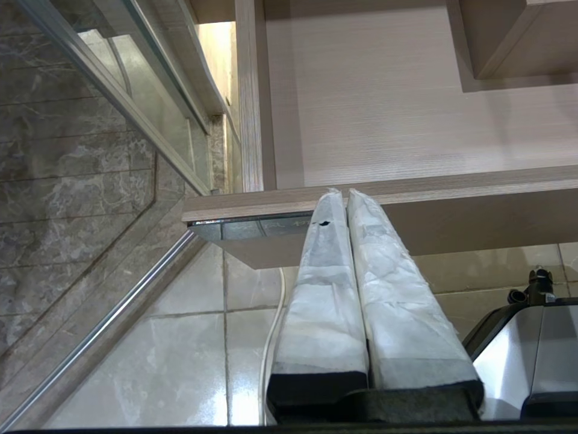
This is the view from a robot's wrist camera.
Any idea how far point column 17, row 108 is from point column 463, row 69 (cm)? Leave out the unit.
69.8
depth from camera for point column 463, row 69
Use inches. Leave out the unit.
16.9
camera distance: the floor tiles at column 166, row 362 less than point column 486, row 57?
No
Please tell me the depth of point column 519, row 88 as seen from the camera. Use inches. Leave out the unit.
16.6
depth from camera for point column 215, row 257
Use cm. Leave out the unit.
61.6
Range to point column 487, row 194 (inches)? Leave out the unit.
8.6
